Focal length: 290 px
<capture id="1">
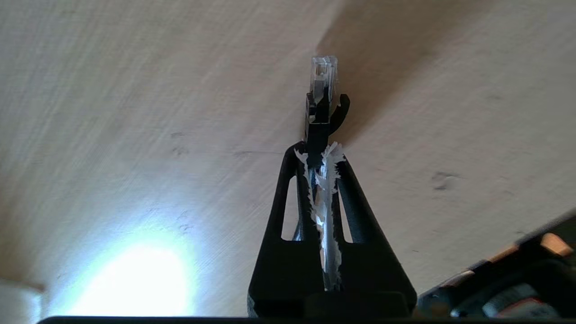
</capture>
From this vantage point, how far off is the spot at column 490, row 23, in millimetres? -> about 92 millimeters
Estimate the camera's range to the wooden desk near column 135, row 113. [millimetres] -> about 109 millimeters
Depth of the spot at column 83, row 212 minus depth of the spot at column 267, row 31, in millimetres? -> about 42 millimeters
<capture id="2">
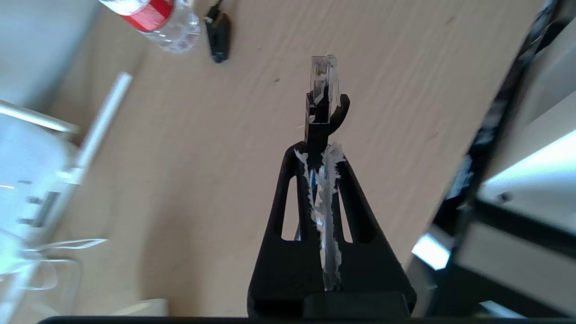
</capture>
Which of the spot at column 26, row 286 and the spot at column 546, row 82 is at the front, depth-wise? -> the spot at column 546, row 82
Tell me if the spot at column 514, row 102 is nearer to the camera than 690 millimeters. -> yep
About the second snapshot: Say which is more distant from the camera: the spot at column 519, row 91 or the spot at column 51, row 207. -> the spot at column 51, row 207
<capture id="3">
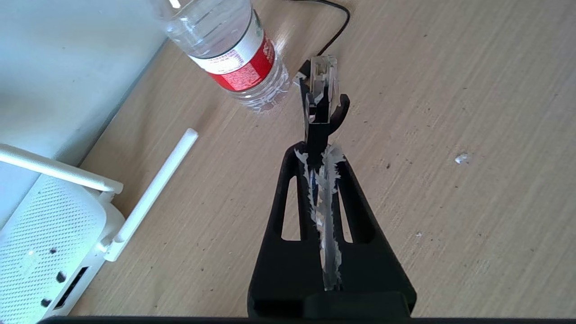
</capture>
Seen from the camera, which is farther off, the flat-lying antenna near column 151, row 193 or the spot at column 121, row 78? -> the spot at column 121, row 78
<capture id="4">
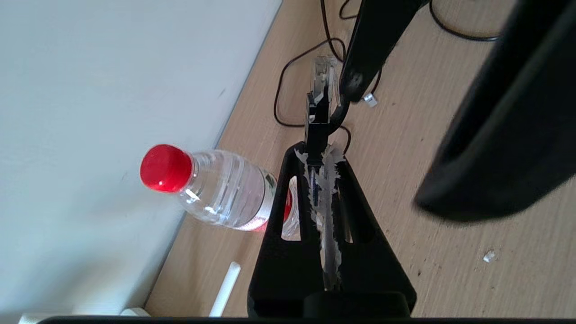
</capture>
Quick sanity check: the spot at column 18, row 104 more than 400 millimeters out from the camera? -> nope
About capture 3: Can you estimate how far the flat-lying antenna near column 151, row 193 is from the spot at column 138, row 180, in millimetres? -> about 48 millimeters
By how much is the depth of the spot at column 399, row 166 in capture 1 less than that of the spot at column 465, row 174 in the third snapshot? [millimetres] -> 138 millimeters
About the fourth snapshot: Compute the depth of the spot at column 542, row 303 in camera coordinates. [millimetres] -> about 242 millimeters
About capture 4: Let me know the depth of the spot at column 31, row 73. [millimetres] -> about 266 millimeters
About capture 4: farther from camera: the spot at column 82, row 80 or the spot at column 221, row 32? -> the spot at column 221, row 32
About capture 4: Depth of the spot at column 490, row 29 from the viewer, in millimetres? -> about 329 millimeters
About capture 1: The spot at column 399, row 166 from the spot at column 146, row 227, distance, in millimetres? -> about 121 millimeters
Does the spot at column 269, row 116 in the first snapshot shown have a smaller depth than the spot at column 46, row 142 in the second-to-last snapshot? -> yep
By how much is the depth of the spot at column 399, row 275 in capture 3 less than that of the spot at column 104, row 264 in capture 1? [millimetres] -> 82 millimeters
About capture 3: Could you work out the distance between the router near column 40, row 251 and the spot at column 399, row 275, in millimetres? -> about 416 millimeters
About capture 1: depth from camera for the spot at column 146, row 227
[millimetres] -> about 140 millimeters
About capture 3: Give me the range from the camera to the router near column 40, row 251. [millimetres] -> about 332 millimeters
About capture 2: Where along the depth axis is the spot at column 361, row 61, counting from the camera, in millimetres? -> about 344 millimeters
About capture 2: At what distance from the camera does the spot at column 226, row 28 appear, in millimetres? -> about 377 millimeters
